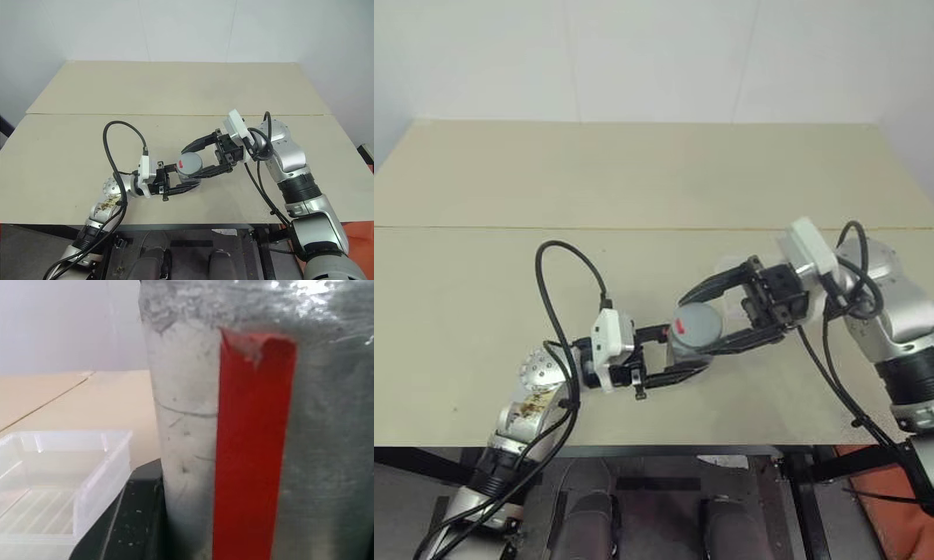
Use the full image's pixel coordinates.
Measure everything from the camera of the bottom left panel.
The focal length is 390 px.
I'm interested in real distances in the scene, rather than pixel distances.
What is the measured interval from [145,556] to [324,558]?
3.0 centimetres

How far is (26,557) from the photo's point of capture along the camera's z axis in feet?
0.721

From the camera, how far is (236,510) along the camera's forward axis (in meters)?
0.060

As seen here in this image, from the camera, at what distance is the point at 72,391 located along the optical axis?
0.584 metres

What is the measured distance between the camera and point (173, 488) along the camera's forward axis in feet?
0.223

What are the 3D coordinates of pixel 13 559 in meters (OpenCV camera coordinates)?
(-0.097, 0.079, 0.222)

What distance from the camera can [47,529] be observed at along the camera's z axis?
0.841 feet

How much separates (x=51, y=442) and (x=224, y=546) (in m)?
0.272

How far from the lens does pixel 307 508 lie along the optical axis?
5.9 centimetres

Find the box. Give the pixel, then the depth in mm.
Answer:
(27, 504), 292 mm

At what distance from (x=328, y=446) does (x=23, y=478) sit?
11.89 inches

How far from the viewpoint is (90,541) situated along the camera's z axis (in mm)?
66

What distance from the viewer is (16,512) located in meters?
0.283

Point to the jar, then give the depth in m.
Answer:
[281, 455], 0.057 m

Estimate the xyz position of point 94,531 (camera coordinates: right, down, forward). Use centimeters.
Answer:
(-1.6, 1.9, 6.8)
